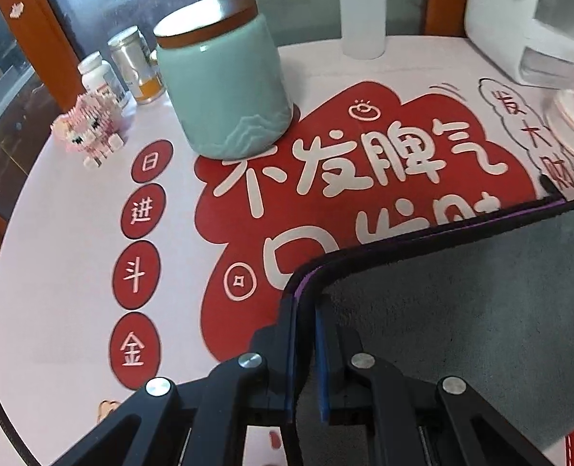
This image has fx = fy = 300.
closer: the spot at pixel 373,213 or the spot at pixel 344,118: The spot at pixel 373,213.
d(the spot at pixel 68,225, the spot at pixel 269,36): 300 millimetres.
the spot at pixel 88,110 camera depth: 275 millimetres.
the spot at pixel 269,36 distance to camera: 203 millimetres.
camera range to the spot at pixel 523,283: 168 millimetres.
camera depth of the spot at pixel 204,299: 216 millimetres.
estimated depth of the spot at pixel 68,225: 281 millimetres.
